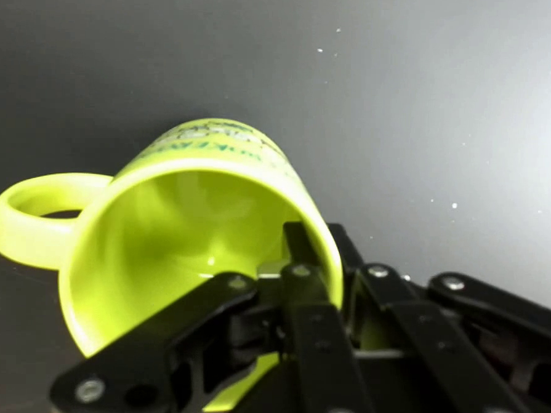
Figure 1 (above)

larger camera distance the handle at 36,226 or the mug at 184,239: The mug.
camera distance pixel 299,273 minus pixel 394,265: -0.148 m.
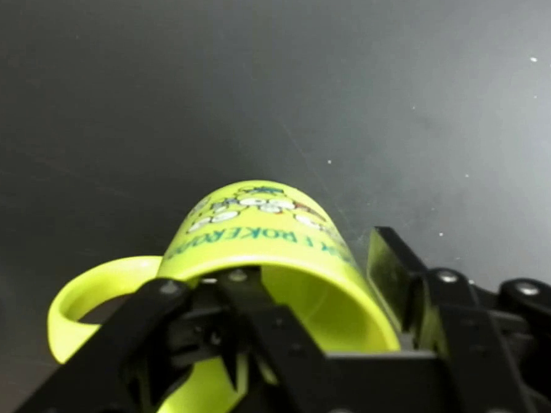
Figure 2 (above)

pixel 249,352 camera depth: 0.094 m.
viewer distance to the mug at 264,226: 0.147 m.
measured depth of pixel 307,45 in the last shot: 0.196 m.
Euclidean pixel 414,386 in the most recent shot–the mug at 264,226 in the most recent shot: 0.070 m.
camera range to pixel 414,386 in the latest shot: 0.090 m.
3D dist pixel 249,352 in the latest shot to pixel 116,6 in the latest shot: 0.162 m.
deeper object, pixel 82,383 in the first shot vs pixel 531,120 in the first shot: Pixel 531,120 in the first shot.
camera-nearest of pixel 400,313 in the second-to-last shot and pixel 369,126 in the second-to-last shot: Pixel 400,313 in the second-to-last shot.
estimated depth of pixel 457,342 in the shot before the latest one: 0.095 m.
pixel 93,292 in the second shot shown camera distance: 0.189 m.
